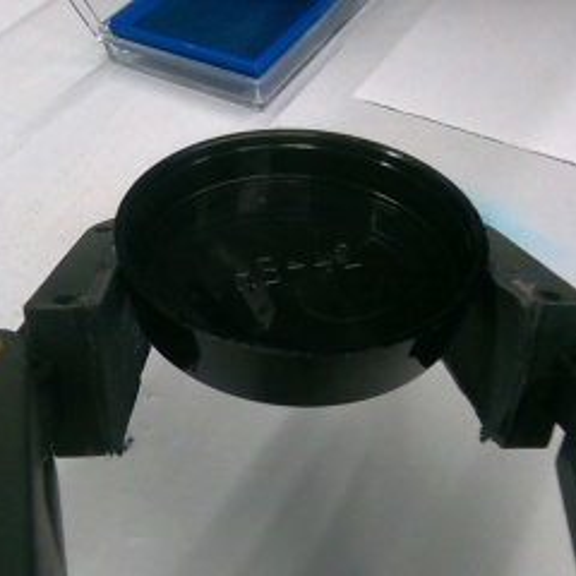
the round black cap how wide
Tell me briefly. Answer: Side to side, the width of the round black cap is about 1.9 inches.
